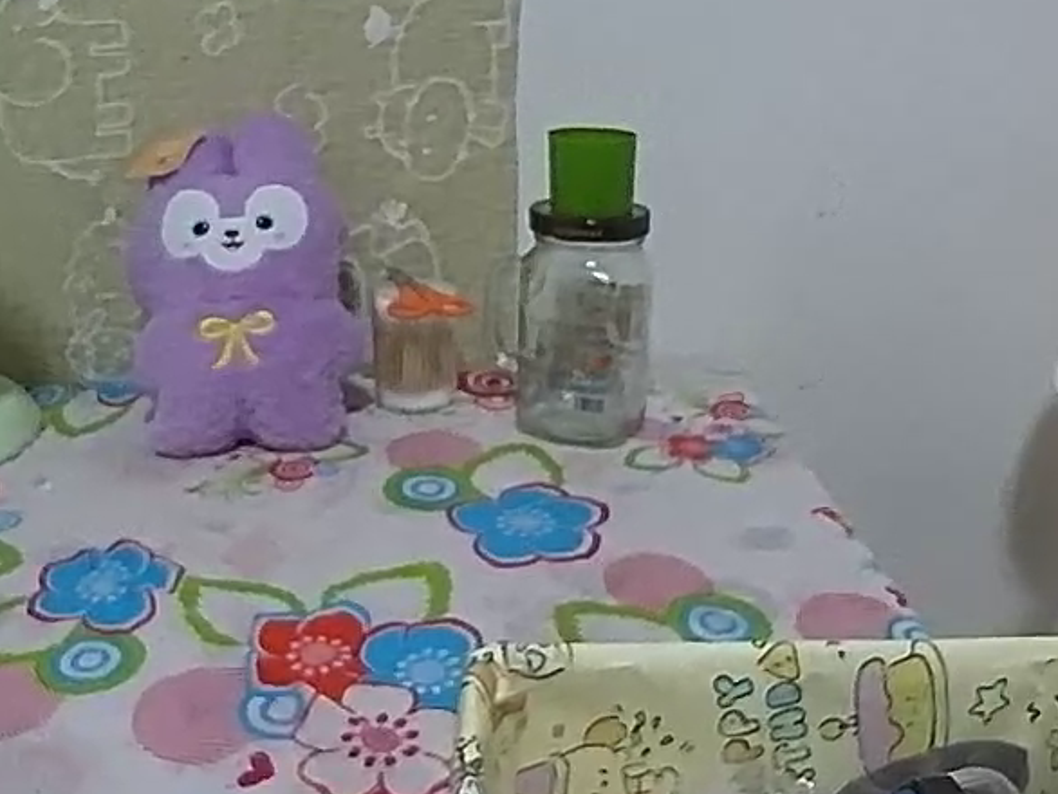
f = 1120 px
Prompt: With the gripper opened to 7.5 cm, will the purple plush fit between the fingers?
Response: No.

Prompt: What is the depth value of the purple plush (centimetres)?
Response: 65.5 cm.

